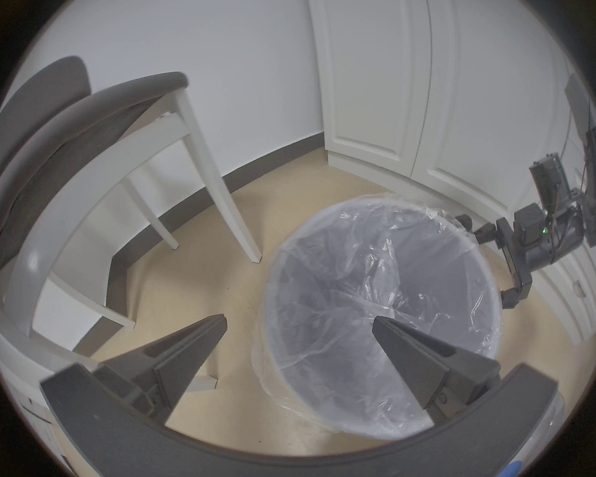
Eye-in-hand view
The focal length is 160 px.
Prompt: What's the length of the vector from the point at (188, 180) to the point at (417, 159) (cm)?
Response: Around 83.8cm.

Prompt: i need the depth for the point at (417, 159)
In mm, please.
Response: Around 408mm.

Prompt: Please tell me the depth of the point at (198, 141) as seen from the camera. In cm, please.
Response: Roughly 20.3cm from the viewpoint.

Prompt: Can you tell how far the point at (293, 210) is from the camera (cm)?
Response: 57.0cm or so.

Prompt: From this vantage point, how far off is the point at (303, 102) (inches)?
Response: Depth: 26.7in.

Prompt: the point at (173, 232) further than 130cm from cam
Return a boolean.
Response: False

